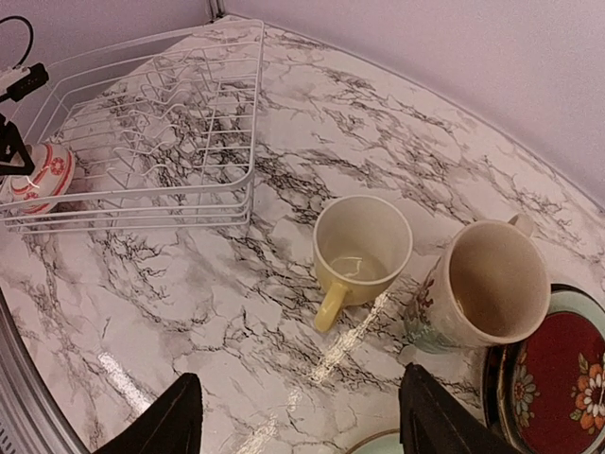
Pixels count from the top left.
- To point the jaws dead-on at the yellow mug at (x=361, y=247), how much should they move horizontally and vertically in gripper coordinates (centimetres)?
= right 6.6, down 7.2
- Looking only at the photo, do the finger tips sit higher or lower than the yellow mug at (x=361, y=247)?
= Lower.
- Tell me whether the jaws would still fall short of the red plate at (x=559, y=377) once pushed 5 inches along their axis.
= No.
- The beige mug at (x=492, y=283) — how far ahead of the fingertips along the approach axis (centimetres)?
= 14.1
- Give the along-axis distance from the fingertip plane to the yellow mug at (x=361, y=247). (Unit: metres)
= 0.215
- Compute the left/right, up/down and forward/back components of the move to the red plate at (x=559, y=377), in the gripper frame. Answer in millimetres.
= right 273, down 157, forward 78
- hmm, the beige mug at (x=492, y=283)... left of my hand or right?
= right
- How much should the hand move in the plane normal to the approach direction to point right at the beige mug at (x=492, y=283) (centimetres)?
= right 17.5, down 6.9
